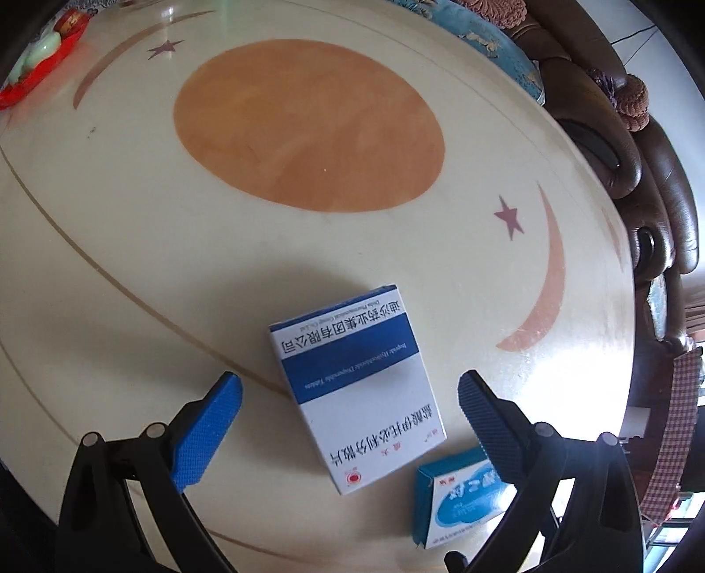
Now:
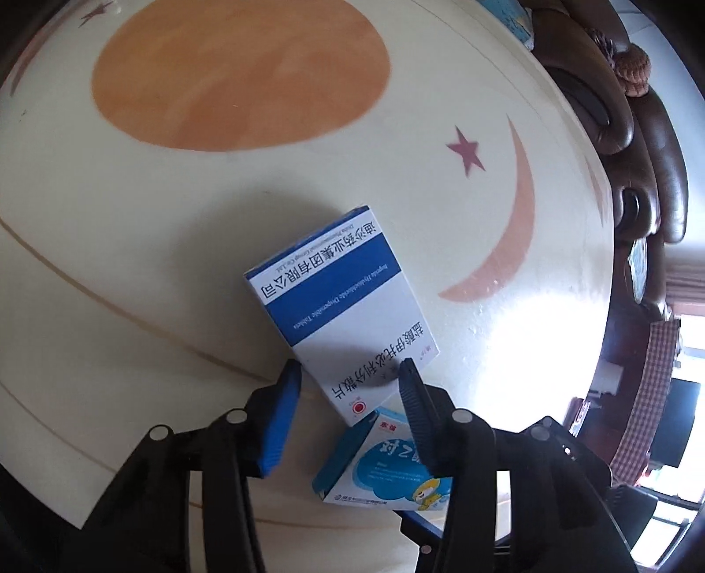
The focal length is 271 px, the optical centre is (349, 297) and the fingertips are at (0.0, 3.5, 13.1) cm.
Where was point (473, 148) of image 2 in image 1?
[513, 214]
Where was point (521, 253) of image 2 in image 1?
[556, 304]
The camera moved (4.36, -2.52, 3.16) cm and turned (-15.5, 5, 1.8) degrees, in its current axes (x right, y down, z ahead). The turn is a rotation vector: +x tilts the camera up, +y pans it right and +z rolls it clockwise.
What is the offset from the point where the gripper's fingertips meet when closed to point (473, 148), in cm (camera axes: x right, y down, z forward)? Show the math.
Match in image 1: (513, 214)
Lens distortion: too large to triangulate
Depth ≈ 15.8 cm
Right of the camera ≈ 8.8 cm
Down from the camera ≈ -10.7 cm
From the fingertips = (right, down, depth) - fingertips = (8.8, -10.7, 15.8) - (0.0, 3.5, 13.1) = (8.8, -14.2, 2.7) cm
If I closed now, would that point be between the fingertips? no
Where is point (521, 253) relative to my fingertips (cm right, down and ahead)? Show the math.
Match in image 1: (556, 304)
Lens distortion: too large to triangulate
Depth ≈ 18.4 cm
Right of the camera ≈ 13.8 cm
Down from the camera ≈ -3.6 cm
From the fingertips = (right, down, depth) - fingertips = (13.8, -3.6, 18.4) - (0.0, 3.5, 13.1) = (13.8, -7.1, 5.3) cm
If I closed now, would that point be between the fingertips? no
